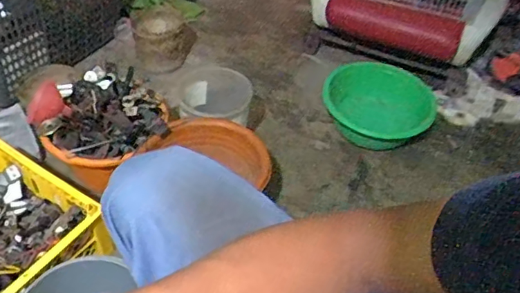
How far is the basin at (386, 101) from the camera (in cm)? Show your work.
Opposite edges: (322, 101), (436, 101)
Physical size ≈ 29.9 cm
Apparent size = 436 - 322 = 114 px
Focal length ≈ 490 px
Distance from the camera = focal length · physical size / apparent size = 490 · 29.9 / 114 = 128.5 cm
